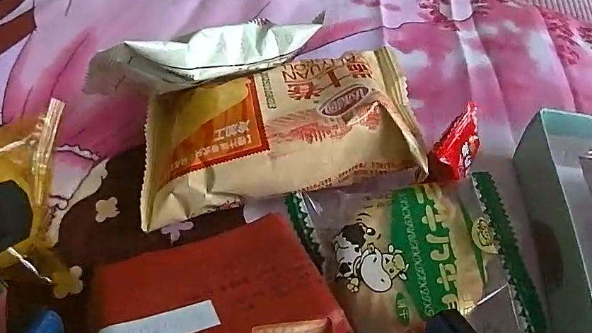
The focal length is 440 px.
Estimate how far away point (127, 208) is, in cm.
15.6
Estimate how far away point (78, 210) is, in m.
0.16
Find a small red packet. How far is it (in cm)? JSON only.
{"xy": [460, 143], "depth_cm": 13.5}
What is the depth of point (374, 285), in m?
0.12
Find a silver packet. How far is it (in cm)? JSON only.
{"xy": [219, 51], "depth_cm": 13.9}
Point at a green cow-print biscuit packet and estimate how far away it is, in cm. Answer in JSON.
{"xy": [410, 264], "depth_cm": 11.7}
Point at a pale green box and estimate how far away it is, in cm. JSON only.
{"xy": [552, 193], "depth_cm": 12.3}
